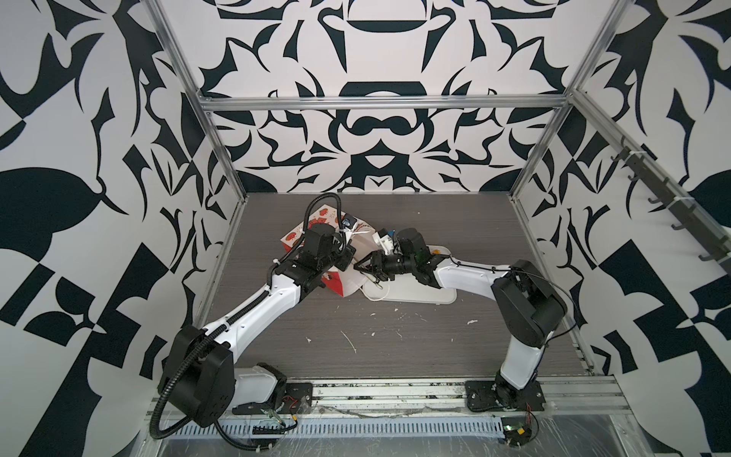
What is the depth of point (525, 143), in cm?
109.9
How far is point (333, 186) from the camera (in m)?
1.25
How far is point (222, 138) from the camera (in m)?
1.07
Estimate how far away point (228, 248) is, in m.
1.10
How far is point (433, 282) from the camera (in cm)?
69.9
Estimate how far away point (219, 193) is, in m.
1.11
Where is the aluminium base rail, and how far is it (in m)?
(599, 397), 0.767 m
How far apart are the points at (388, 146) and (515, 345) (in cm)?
79.1
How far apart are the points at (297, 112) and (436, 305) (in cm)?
79.5
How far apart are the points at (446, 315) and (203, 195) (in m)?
0.91
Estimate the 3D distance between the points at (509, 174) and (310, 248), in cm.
94.8
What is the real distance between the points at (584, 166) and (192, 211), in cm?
124.9
